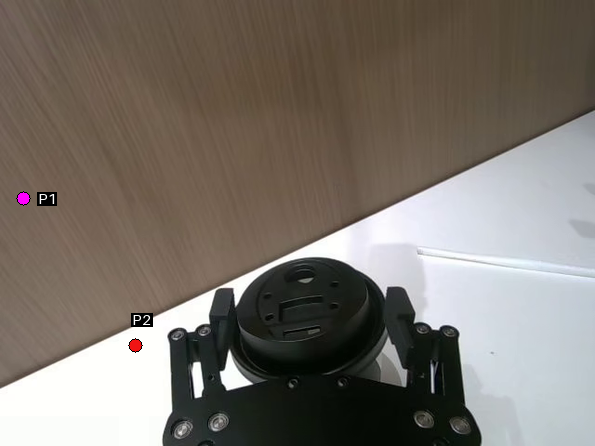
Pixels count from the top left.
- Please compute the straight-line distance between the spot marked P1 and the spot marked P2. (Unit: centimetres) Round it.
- 17 cm
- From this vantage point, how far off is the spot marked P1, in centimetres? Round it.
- 30 cm
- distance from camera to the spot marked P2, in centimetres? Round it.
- 36 cm
